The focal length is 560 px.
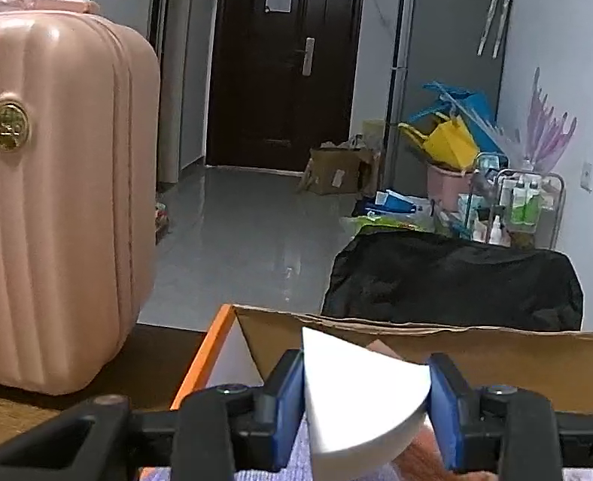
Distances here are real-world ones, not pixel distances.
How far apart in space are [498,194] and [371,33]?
299.5 cm

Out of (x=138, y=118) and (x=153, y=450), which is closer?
(x=153, y=450)

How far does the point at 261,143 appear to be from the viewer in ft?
15.460

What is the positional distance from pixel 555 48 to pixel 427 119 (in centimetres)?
76.2

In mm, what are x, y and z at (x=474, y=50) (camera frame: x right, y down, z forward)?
(898, -981, 2677)

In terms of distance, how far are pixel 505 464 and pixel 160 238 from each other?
9.878 ft

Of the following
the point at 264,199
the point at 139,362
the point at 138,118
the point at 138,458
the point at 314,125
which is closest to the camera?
the point at 138,458

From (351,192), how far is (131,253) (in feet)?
12.427

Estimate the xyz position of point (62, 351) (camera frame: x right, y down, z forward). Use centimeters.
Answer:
(-14.2, 6.6, 31.3)

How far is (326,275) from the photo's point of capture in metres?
2.692

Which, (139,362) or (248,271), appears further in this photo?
(248,271)

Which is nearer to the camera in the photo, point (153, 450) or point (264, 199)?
point (153, 450)

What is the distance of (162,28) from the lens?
357.0cm

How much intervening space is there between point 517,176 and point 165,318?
4.620 ft

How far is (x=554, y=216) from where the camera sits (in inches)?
70.97

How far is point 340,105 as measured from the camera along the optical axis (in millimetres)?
4568

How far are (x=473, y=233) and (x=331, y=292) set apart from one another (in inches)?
46.27

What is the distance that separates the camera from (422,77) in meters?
2.736

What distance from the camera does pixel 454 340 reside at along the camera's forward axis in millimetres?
339

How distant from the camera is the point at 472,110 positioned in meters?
2.237

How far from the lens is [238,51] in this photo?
447.2 cm

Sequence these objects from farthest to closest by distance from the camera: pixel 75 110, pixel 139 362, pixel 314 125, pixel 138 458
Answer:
pixel 314 125, pixel 139 362, pixel 75 110, pixel 138 458

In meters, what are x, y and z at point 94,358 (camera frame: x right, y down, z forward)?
(-0.128, 0.073, 0.332)
